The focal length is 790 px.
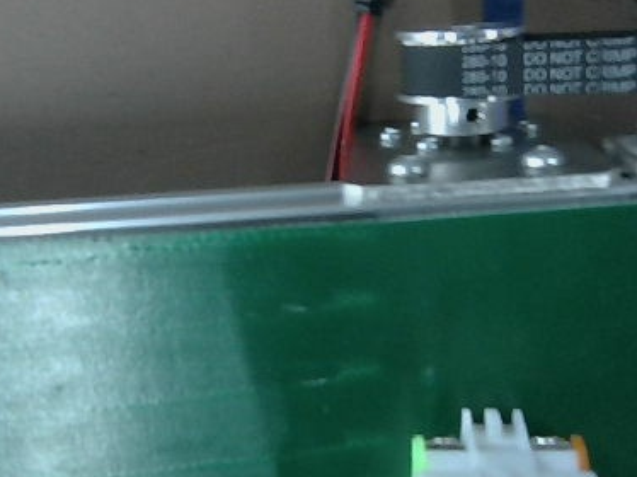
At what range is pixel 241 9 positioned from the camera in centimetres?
19.6

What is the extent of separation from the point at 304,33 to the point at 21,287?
0.09 metres

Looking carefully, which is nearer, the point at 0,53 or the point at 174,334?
the point at 174,334

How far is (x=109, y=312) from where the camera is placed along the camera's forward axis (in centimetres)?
14.5

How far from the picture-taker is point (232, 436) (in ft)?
0.50

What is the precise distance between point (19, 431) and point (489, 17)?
14.1cm

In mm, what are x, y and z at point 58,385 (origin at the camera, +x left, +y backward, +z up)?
(48, -150, -27)

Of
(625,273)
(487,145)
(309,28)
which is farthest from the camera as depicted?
(309,28)

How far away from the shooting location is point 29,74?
0.20 metres

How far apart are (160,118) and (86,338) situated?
0.07 meters

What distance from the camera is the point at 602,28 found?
19.4 centimetres

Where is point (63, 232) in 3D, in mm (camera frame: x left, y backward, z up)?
(44, -140, 1)

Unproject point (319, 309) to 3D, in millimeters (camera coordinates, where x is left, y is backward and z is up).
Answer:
(0, -142, -13)

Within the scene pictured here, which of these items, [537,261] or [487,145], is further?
[487,145]

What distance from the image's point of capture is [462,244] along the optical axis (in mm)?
137

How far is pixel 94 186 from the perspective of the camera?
8.27 inches

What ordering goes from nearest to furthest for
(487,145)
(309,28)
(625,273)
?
(625,273) < (487,145) < (309,28)

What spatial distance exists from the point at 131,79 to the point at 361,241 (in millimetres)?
93

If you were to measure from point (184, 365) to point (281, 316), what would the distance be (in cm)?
2.1

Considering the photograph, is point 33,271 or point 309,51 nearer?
point 33,271

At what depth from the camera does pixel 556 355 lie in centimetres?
14.2

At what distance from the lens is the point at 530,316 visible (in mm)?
140

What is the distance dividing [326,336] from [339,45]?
85 millimetres
